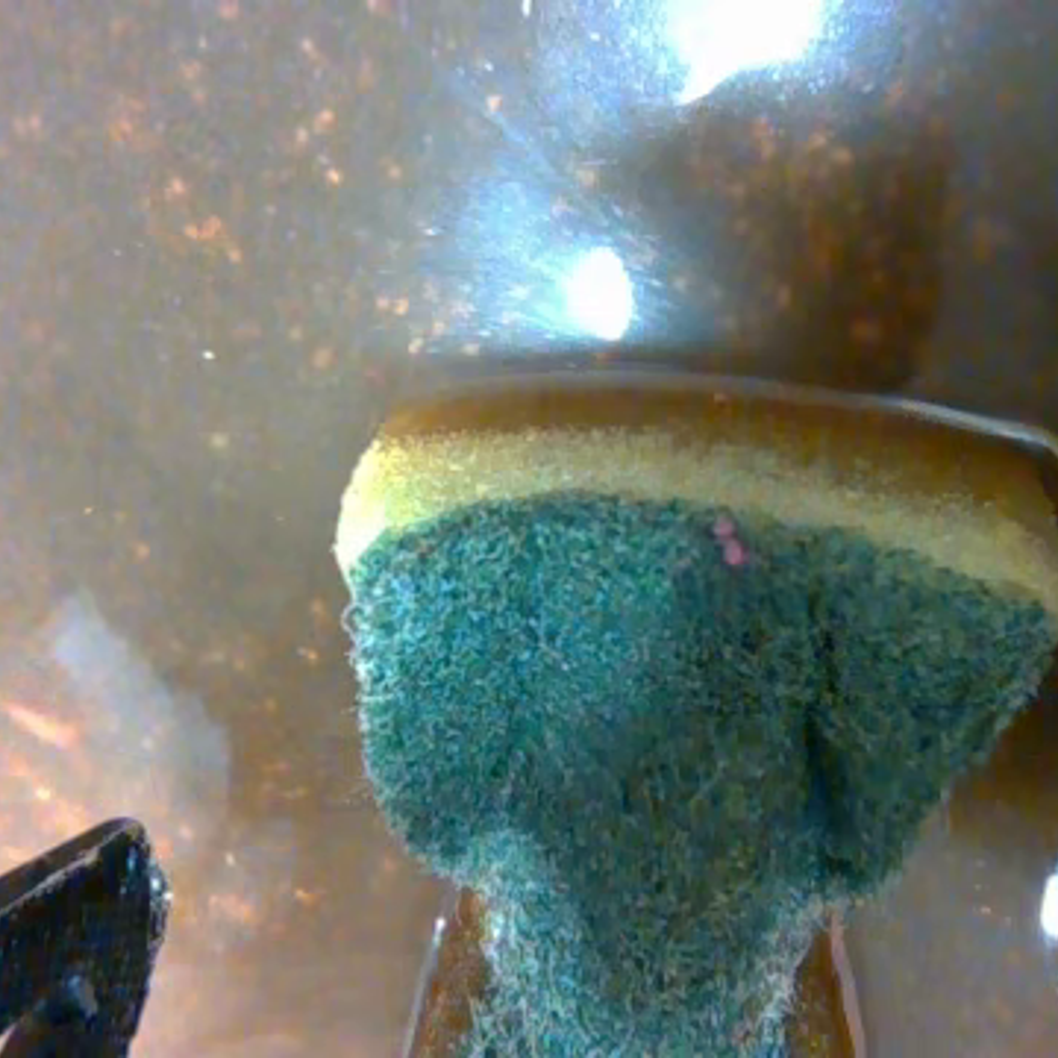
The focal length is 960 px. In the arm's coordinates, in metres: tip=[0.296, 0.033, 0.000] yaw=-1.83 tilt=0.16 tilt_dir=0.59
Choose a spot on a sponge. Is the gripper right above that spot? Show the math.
Sponge: at (706, 677)
Spot straight below the gripper: (609, 875)
Offset right in the picture ≈ 0.008 m
Offset up in the picture ≈ 0.028 m
Picture right, in the arm's axes = (cos(yaw), sin(yaw)) = (cos(-1.83), sin(-1.83)) = (-0.256, -0.967)
Picture up, in the arm's axes = (-sin(yaw), cos(yaw)) = (0.967, -0.256)
Move = offset right × picture right + offset up × picture up = 0.008 × (-0.256, -0.967) + 0.028 × (0.967, -0.256) = (0.025, -0.015) m
Goal = tip + move = (0.296, 0.033) + (0.025, -0.015) = (0.321, 0.018) m
Length of the move = √(0.025² + (-0.015)²) = 0.029 m
Lined up (within 0.02 m)? 0.029 ≥ 0.02, so no
